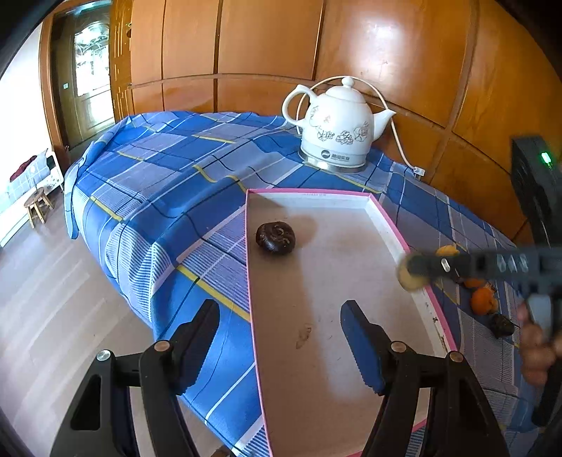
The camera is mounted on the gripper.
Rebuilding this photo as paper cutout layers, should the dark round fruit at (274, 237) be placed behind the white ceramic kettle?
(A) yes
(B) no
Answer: (B) no
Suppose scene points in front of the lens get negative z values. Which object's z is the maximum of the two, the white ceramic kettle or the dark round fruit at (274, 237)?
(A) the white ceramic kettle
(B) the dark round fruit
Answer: (B) the dark round fruit
